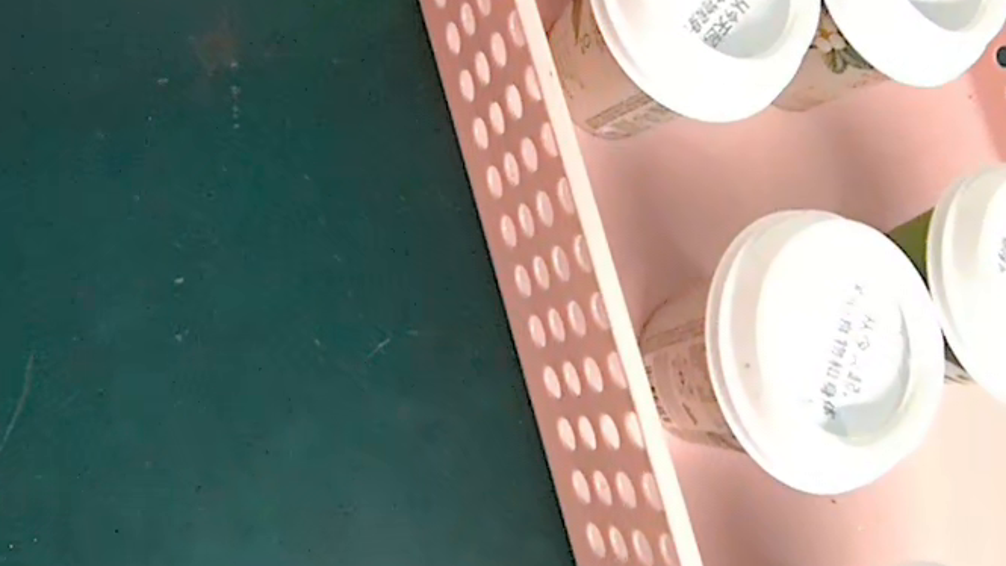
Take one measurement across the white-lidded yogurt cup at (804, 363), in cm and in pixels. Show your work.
True span ≈ 7.0 cm
Edges: (715, 266), (897, 463)
Span in pixels = √((897 − 715)² + (463 − 266)²) = 268 px
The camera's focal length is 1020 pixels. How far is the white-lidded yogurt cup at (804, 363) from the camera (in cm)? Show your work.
Depth = focal length × true span ÷ span in pixels = 1020 × 7.0 ÷ 268 = 26.6 cm
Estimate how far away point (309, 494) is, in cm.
28.7
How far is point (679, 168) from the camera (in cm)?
35.8
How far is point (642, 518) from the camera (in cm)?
26.3
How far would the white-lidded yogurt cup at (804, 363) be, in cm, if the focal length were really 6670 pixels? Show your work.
Depth = focal length × true span ÷ span in pixels = 6670 × 7.0 ÷ 268 = 174.2 cm
